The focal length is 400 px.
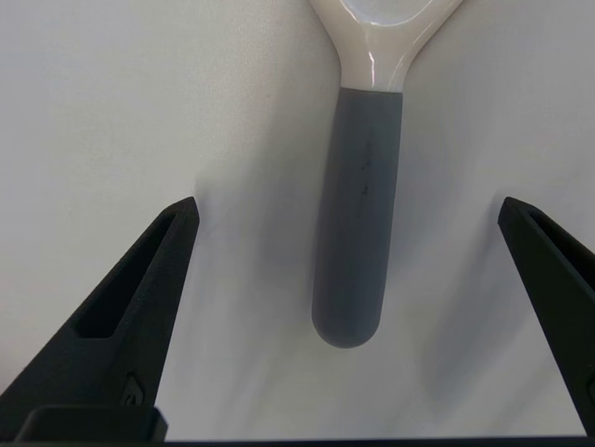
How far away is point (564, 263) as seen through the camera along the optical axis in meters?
0.086

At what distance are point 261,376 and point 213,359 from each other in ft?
0.069

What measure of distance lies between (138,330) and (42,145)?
0.277ft

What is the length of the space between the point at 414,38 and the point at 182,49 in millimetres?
65

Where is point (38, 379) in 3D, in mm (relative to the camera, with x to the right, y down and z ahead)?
(-42, 25, 67)

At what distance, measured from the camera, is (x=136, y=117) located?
0.414 feet

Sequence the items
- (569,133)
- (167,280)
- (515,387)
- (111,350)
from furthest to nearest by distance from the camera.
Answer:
(515,387) → (569,133) → (167,280) → (111,350)

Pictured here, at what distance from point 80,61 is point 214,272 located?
0.254 ft

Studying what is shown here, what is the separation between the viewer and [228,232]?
0.461 feet

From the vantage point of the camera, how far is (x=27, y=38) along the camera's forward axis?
0.390 ft

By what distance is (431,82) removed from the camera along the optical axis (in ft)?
0.382

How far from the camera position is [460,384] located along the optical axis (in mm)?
163

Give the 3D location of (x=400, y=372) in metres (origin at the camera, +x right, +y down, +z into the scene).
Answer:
(0.043, 0.062, 0.162)

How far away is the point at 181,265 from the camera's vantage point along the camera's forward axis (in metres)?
0.107

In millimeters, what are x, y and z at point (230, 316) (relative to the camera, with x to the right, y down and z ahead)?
(-25, 36, 155)

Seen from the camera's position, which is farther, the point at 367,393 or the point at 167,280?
the point at 367,393

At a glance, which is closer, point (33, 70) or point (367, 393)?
point (33, 70)

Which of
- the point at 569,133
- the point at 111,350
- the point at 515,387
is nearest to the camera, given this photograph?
the point at 111,350

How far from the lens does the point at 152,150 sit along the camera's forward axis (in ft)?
0.427

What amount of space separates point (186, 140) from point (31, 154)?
0.166ft

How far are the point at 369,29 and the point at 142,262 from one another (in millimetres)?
80

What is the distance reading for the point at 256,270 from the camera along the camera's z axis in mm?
146
